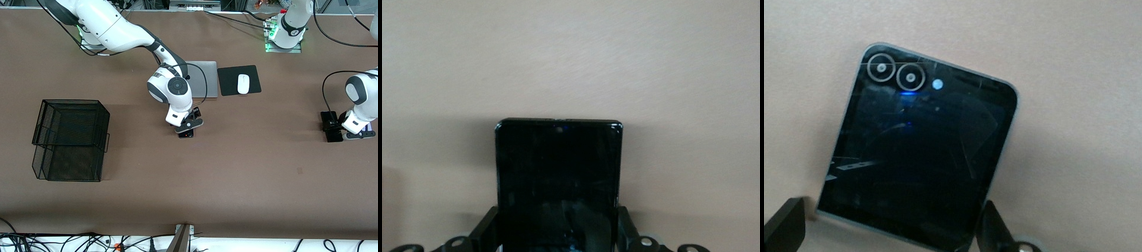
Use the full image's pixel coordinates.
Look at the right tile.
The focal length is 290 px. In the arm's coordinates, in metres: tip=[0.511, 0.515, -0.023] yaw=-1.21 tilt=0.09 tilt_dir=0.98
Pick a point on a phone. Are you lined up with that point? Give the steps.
Phone: at (921, 144)
Where the gripper would land: (893, 206)
Error right in the picture ≈ 0.016 m
Error up in the picture ≈ 0.041 m
Picture right, in the arm's axes = (cos(yaw), sin(yaw)) = (cos(-1.21), sin(-1.21)) = (0.353, -0.936)
Picture up, in the arm's axes = (-sin(yaw), cos(yaw)) = (0.936, 0.353)
Move = error right · picture right + error up · picture up = 0.016 · (0.353, -0.936) + 0.041 · (0.936, 0.353) = (0.044, -0.001) m
New position = tip + move = (0.511, 0.515) + (0.044, -0.001) = (0.555, 0.514) m
Length of the move = √(0.044² + (-0.001)²) = 0.044 m
Lined up (within 0.02 m)? 0.044 ≥ 0.02, so no
